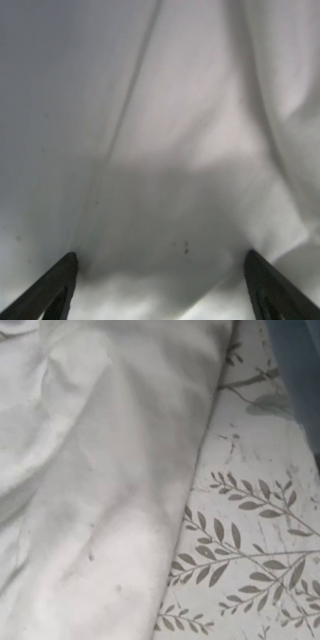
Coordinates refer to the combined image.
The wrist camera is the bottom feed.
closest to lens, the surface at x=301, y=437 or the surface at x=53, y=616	The surface at x=301, y=437
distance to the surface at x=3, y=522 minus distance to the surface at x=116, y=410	4.3 centimetres
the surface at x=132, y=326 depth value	16.1 centimetres
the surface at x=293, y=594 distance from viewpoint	14.8 centimetres
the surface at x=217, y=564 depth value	16.4 centimetres
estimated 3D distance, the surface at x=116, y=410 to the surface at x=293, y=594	9.3 centimetres
